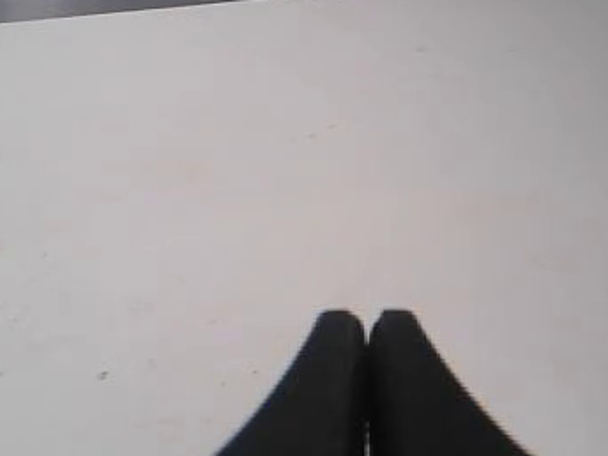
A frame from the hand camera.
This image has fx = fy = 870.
* **proximity winner the spot at <103, 241> vs the spot at <562, 324>:** the spot at <562, 324>
* **measured depth of the spot at <161, 154>:** 50.7 cm
* **the spot at <39, 174> camera distance:** 50.6 cm
* **closest between the spot at <407, 334> and the spot at <34, 48>:** the spot at <407, 334>
* **the spot at <204, 151> camera distance:** 50.5 cm
* **3D dist the spot at <161, 154> to the spot at <407, 334>:** 41.4 cm
* **3D distance between the spot at <103, 241> and the spot at <34, 48>:** 25.7 cm
